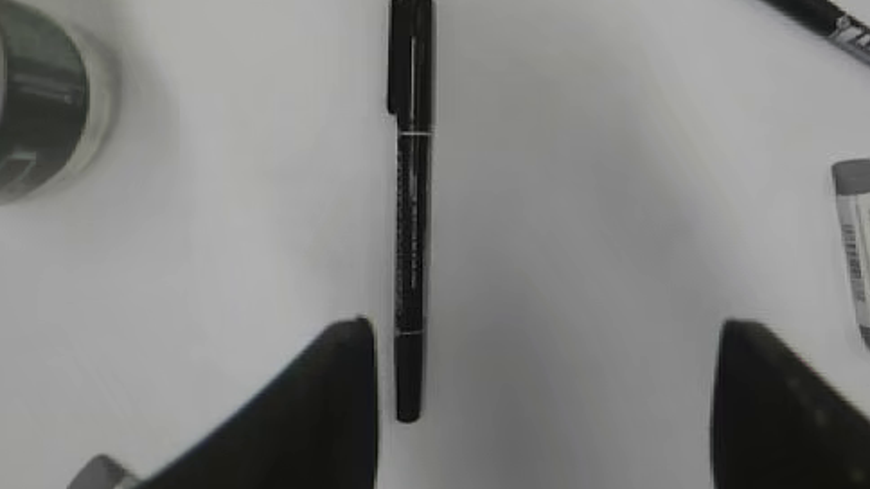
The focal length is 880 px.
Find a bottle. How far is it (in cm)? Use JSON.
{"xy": [31, 80], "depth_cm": 21.5}
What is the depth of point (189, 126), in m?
0.276
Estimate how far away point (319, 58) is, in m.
0.282
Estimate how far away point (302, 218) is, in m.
0.279
